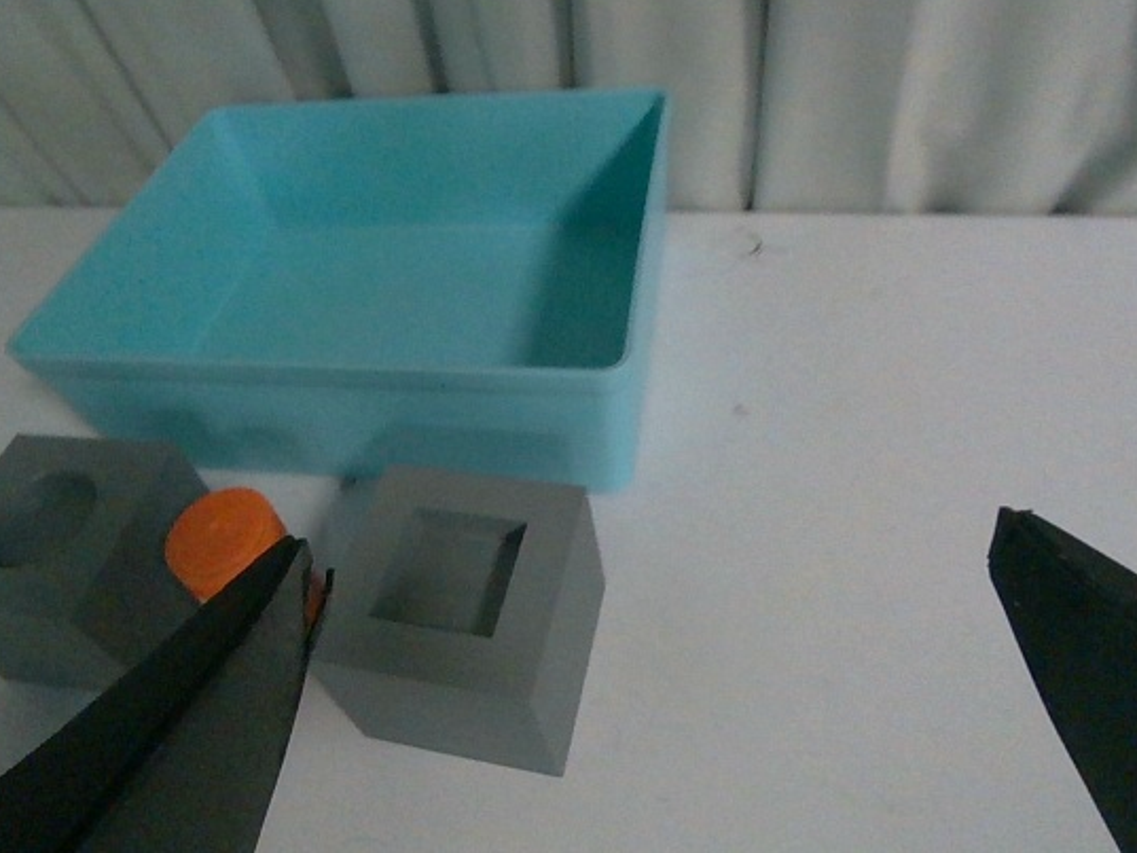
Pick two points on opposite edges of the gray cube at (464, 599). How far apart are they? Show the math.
Real size ≈ 11.3 cm
Endpoints: (433, 747), (490, 478)
Size in pixels = √((490 - 433)² + (747 - 478)²) = 275 px
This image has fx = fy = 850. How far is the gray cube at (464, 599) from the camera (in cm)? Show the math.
Depth = focal length · real size / size in pixels = 850 · 11.3 / 275 = 34.9 cm
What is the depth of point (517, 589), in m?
0.31
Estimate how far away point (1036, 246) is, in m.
0.52
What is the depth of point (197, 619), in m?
0.09
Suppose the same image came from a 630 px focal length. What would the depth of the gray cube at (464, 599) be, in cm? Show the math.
Depth = focal length · real size / size in pixels = 630 · 11.3 / 275 = 25.9 cm
